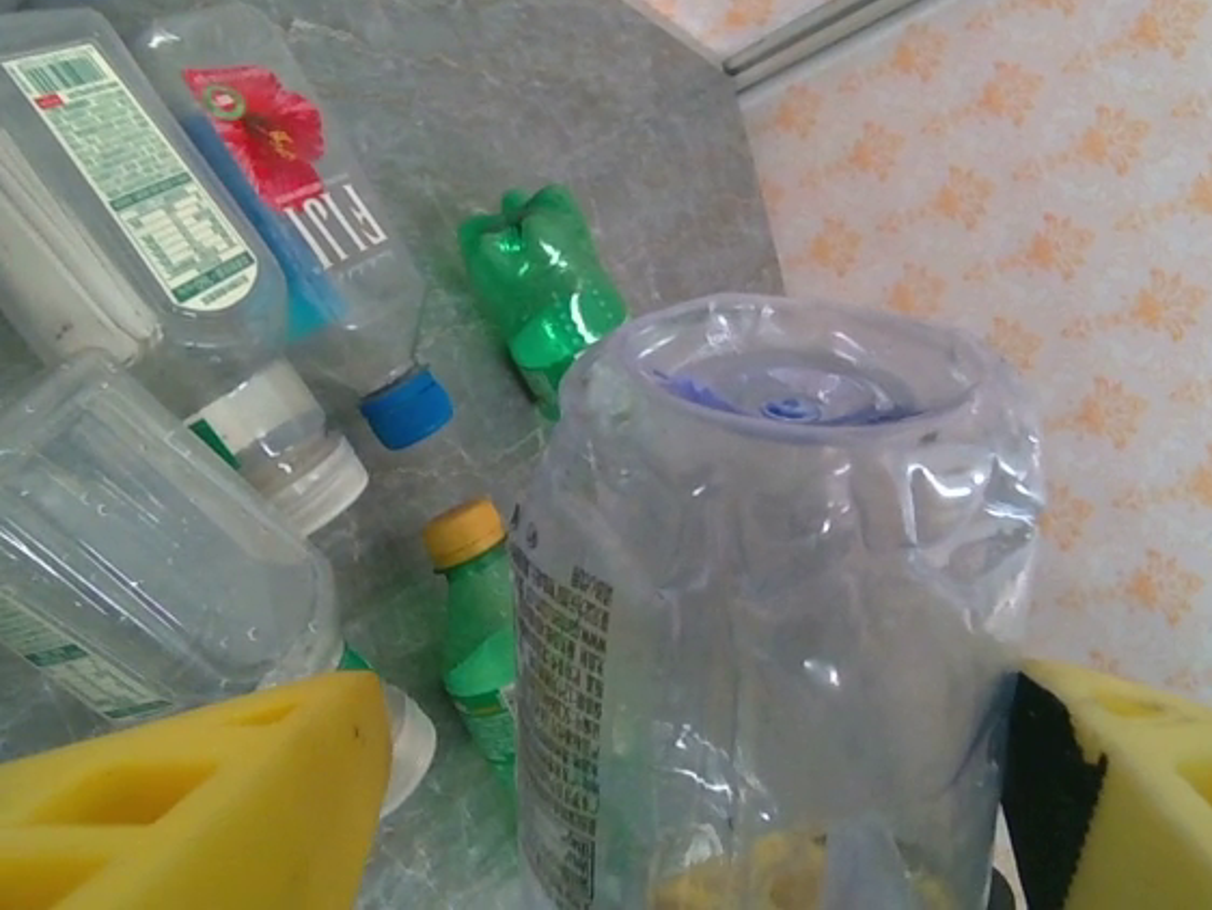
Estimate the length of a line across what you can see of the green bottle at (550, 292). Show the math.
True size ≈ 5.8 cm
Edges: (494, 327), (599, 264)
Apparent size = √((599 - 494)² + (327 - 264)²) = 122 px
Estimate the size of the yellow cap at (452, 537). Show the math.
True size ≈ 2.9 cm
Edges: (427, 549), (498, 518)
Apparent size = √((498 - 427)² + (549 - 518)²) = 77 px
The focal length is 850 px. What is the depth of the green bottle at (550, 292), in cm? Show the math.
Distance = focal length · true size / apparent size = 850 · 5.8 / 122 = 40.4 cm
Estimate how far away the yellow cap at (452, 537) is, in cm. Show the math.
Distance = focal length · true size / apparent size = 850 · 2.9 / 77 = 32.0 cm
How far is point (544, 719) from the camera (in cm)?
9.0
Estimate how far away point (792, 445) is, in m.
0.078
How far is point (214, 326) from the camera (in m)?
0.243
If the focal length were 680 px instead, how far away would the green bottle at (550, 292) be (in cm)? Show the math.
Distance = focal length · true size / apparent size = 680 · 5.8 / 122 = 32.3 cm
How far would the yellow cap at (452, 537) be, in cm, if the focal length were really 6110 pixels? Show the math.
Distance = focal length · true size / apparent size = 6110 · 2.9 / 77 = 230.1 cm
